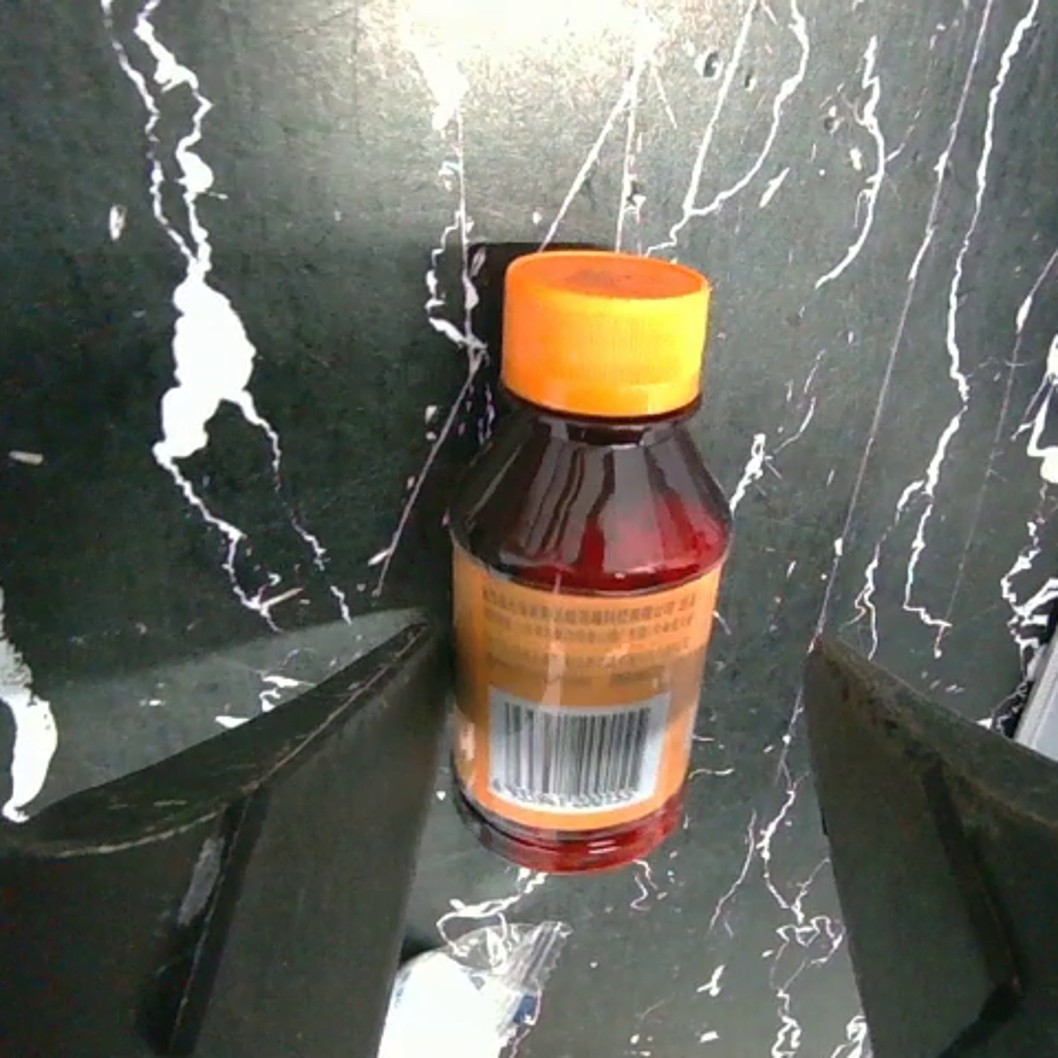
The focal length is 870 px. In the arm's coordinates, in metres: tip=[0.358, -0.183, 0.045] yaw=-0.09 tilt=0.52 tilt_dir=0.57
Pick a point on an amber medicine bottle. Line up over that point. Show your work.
Amber medicine bottle: pixel (591, 519)
Spot straight below the gripper: (621, 644)
Gap right in the picture ≈ -0.008 m
Gap up in the picture ≈ 0.033 m
Picture right, in the arm's axes = (cos(yaw), sin(yaw)) = (cos(-0.09), sin(-0.09)) = (0.996, -0.090)
Picture up, in the arm's axes = (-sin(yaw), cos(yaw)) = (0.090, 0.996)
Move = gap right × picture right + gap up × picture up = -0.008 × (0.996, -0.090) + 0.033 × (0.090, 0.996) = (-0.005, 0.034) m
Goal = tip + move = (0.358, -0.183) + (-0.005, 0.034) = (0.353, -0.149) m
Distance to move = √((-0.005)² + 0.034²) = 0.034 m
Lined up already (within 0.02 m)? 0.034 ≥ 0.02, so no
